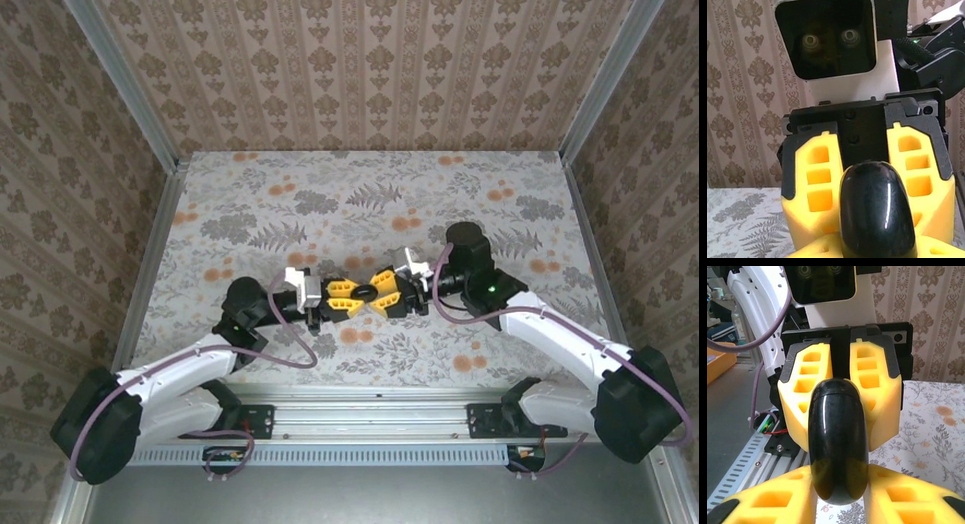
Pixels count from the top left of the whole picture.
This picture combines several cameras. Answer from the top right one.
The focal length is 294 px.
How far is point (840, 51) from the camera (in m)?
0.14
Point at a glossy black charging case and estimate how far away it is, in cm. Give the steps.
Pixel: (877, 242)
Edges: (842, 244), (914, 236)
Span in the image = √((914 − 842)² + (244 − 236)²) = 72 px
Physical span ≈ 1.8 cm
Depth = focal length × physical span / span in the image = 294 × 1.8 / 72 = 7.4 cm
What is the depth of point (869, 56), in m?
0.14
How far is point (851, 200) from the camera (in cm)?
7.7
